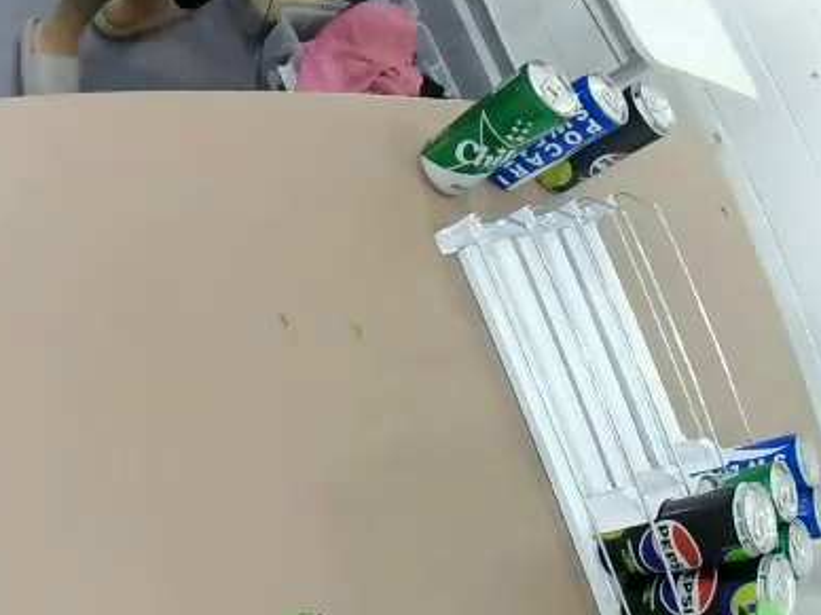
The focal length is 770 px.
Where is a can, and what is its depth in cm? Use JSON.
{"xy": [532, 104], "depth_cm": 51.7}
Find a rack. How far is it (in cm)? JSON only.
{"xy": [546, 284], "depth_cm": 66.0}
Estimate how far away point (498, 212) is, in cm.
65.7
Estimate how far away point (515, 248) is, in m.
0.645
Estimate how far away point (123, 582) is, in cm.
36.3
